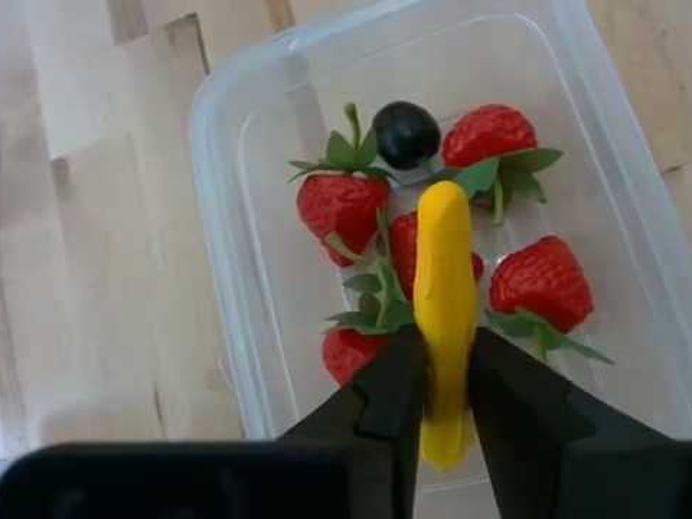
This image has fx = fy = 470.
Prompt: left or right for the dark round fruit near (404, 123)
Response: left

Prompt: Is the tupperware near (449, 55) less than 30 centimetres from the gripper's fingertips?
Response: Yes

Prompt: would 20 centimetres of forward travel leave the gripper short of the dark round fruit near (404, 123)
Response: No

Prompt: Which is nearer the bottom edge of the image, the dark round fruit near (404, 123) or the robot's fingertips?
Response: The robot's fingertips

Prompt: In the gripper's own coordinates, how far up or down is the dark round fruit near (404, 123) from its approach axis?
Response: Up 4.4 centimetres

